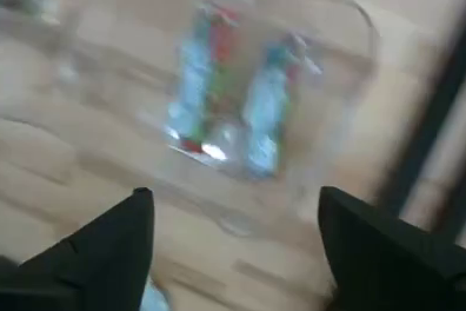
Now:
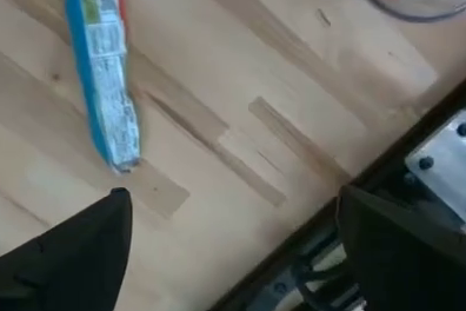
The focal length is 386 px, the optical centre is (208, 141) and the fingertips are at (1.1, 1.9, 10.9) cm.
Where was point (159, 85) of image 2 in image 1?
[180, 272]
